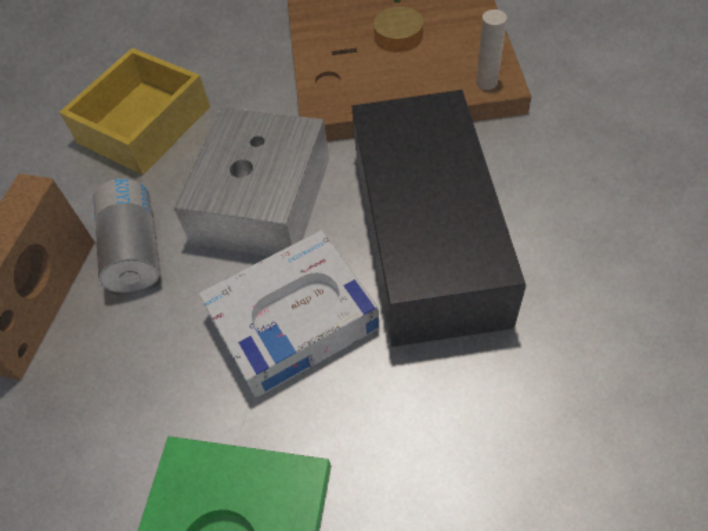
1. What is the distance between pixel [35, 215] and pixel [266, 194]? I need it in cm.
12.3 cm
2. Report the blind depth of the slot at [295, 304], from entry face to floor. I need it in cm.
0.9 cm
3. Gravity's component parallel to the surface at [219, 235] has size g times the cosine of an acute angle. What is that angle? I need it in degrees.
0 deg
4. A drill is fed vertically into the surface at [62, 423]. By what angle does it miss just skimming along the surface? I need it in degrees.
90 deg
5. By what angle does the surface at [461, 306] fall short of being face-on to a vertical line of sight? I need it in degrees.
90 deg
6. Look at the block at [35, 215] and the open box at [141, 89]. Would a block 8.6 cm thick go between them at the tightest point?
no
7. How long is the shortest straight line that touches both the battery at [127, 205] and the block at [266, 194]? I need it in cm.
1.7 cm
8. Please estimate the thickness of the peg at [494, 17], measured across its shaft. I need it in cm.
1.5 cm
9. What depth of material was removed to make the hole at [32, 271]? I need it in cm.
1.2 cm
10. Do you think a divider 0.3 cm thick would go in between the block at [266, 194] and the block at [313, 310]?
yes
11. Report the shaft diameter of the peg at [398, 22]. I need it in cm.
3.5 cm
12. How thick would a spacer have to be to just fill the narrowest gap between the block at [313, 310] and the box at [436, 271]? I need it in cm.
0.4 cm
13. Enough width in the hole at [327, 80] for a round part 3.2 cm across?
no
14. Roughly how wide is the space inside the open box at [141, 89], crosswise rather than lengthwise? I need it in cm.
5.4 cm
